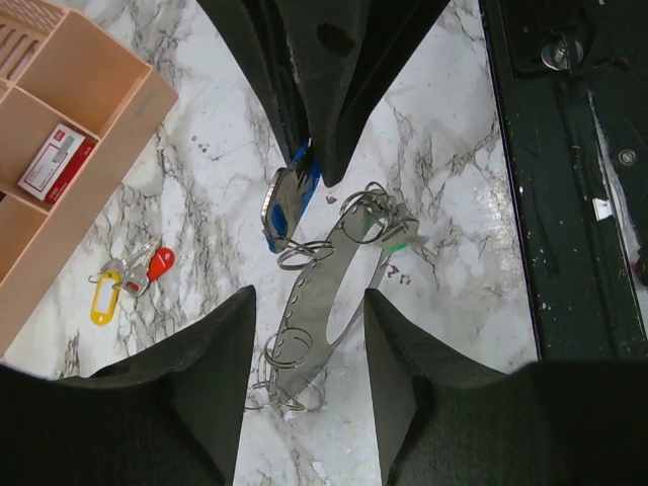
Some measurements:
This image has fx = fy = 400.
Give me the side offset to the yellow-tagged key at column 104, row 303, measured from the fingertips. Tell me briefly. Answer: 192 mm left, more or less.
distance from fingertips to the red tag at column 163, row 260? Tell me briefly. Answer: Close to 245 mm.
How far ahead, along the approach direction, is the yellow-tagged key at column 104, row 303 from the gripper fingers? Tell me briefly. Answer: Roughly 107 mm.
